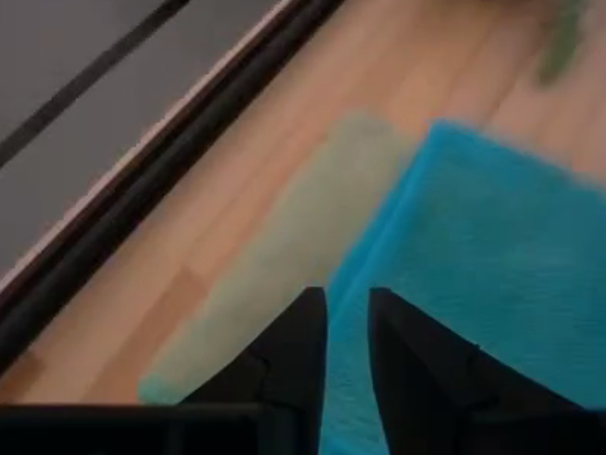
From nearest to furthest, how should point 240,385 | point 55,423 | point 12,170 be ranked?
point 55,423, point 240,385, point 12,170

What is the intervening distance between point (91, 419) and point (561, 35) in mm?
353

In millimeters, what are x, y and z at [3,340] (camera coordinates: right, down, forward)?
(-134, 51, 220)

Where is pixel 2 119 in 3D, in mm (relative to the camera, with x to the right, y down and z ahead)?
(-847, -306, 1387)

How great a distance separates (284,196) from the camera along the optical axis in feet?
0.66

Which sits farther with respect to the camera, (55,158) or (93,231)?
(55,158)

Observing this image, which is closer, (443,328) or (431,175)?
(443,328)

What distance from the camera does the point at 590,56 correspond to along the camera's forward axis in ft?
0.98

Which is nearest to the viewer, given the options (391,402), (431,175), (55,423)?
(55,423)

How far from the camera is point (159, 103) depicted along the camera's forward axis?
4.531 ft

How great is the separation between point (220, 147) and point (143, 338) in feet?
0.37

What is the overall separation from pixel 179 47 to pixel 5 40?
56.6 cm

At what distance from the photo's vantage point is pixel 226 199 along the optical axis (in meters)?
0.26

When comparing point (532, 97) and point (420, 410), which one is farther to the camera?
point (532, 97)

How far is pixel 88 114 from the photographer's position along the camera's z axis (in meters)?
1.38

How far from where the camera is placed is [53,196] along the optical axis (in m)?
1.25

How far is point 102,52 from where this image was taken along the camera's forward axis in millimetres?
1492

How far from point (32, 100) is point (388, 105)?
4.678 ft

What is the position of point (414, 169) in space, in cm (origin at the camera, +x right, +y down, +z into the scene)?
(4.5, -2.4, 19.9)

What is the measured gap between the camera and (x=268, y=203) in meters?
0.26

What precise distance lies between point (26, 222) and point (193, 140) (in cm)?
113.9

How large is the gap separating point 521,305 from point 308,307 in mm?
111

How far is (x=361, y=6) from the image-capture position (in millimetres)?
329
